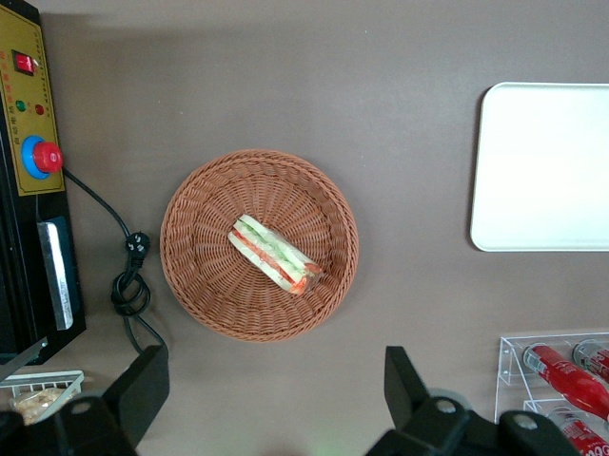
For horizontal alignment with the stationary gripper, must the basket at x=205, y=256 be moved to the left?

No

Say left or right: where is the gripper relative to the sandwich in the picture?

Right

